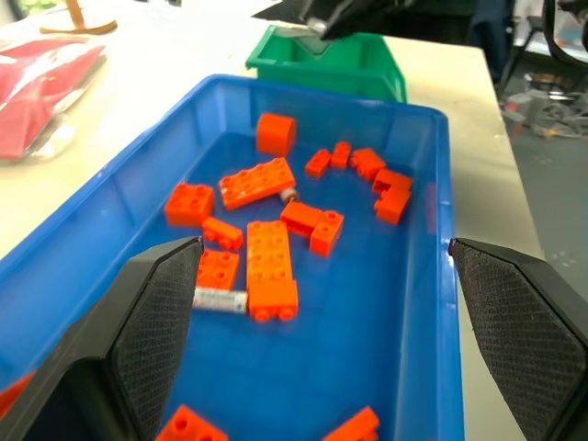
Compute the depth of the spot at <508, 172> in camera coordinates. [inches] 14.9
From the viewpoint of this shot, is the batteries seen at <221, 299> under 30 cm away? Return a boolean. True
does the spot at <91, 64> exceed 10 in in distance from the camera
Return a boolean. True
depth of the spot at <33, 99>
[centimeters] 40.1
